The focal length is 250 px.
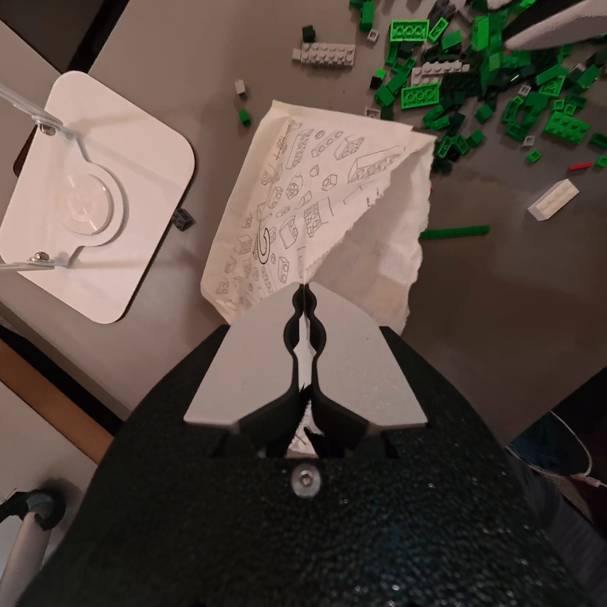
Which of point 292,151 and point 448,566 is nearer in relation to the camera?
point 448,566

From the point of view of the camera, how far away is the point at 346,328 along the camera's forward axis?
3.74 inches

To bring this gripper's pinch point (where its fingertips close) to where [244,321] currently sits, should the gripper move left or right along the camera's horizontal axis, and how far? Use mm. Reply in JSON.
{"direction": "left", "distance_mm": 23}

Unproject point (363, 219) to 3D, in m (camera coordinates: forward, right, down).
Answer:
(0.149, 0.035, -0.049)

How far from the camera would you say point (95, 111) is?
0.854 ft

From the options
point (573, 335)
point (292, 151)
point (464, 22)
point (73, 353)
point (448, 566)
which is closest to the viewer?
point (448, 566)

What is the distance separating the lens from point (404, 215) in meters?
0.136

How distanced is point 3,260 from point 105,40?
267 mm

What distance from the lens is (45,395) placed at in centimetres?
28.2

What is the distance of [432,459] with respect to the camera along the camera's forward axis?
0.186 feet

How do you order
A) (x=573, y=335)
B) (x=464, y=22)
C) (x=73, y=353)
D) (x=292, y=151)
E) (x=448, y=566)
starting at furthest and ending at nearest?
(x=73, y=353)
(x=573, y=335)
(x=464, y=22)
(x=292, y=151)
(x=448, y=566)

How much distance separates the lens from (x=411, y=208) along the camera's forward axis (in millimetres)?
136

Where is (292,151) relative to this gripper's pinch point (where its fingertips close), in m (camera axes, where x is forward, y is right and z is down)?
(0.033, -0.008, -0.096)

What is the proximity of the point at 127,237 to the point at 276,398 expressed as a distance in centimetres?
29.4

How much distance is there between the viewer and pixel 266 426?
0.226 ft

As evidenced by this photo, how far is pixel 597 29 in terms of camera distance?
0.090 meters

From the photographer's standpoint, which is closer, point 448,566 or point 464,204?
point 448,566

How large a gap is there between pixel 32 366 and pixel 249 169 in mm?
350

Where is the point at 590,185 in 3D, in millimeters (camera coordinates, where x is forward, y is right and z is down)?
(229, 258, -106)

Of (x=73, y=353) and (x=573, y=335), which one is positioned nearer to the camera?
(x=573, y=335)

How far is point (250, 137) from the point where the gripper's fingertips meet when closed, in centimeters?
19.6

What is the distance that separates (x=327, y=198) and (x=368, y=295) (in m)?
0.060

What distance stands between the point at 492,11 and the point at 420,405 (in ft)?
0.468

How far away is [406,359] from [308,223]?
0.312 ft

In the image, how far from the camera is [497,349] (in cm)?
25.8

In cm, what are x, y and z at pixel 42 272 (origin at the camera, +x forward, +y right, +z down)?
(29.2, -30.0, -3.6)

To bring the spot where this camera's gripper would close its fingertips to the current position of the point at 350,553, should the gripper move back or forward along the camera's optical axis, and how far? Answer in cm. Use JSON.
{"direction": "back", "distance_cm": 10.3}
